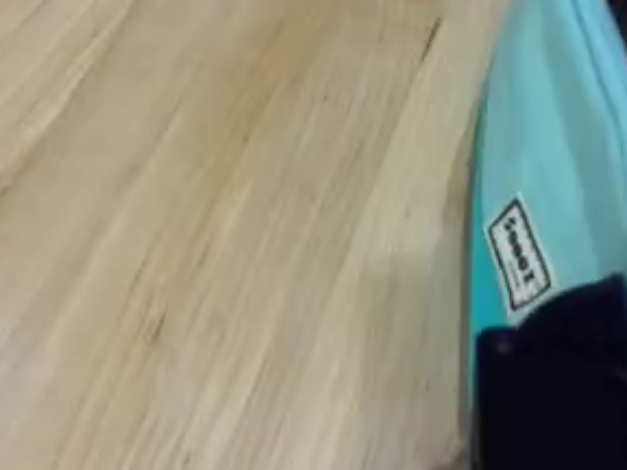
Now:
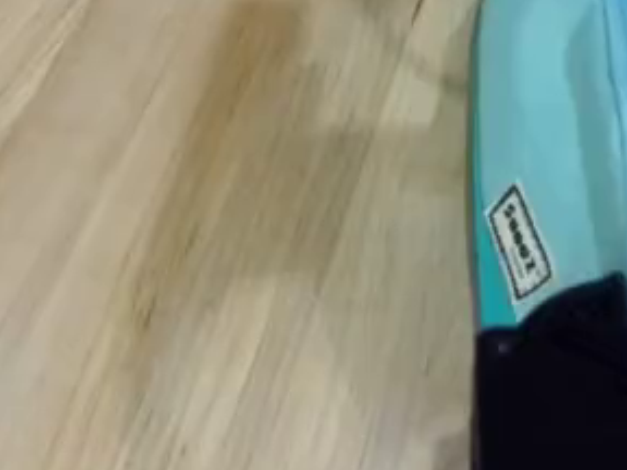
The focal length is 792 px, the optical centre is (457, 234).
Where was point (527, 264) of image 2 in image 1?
[526, 276]
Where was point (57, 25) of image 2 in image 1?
[82, 52]
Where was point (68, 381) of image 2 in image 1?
[76, 390]
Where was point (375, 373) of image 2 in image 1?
[376, 391]
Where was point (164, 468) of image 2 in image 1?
out of view
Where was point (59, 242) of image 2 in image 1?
[75, 256]
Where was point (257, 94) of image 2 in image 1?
[271, 123]
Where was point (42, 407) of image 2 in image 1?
[50, 415]
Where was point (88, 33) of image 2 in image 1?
[111, 61]
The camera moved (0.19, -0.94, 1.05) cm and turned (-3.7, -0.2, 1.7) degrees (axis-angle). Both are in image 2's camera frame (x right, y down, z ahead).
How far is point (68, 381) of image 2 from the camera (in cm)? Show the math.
Same point in image 1: (76, 390)
Lens distortion: small
Without the rotation = (76, 390) rotated by (3.7, 0.2, -1.7) degrees = (88, 348)
Shift in y = 348 − 381 = -33 px
Pixels from centre = 348 − 234 = 114 px
Depth = (focal length × move down − pixels from centre × move ahead) ÷ shift = (792 × (-0.94) − 114 × 1.05) ÷ (-33) = (-744.48 − 119.7) ÷ (-33) = -864.18 ÷ (-33) = 26.2 cm
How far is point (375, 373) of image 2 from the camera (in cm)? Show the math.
Same point in image 1: (376, 391)
Lens distortion: small
Without the rotation = (376, 391) rotated by (3.7, 0.2, -1.7) degrees = (384, 341)
Shift in y = 341 − 373 = -32 px
Pixels from centre = 341 − 234 = 107 px
Depth = (focal length × move down − pixels from centre × move ahead) ÷ shift = (792 × (-0.94) − 107 × 1.05) ÷ (-32) = (-744.48 − 112.35) ÷ (-32) = -856.83 ÷ (-32) = 26.8 cm
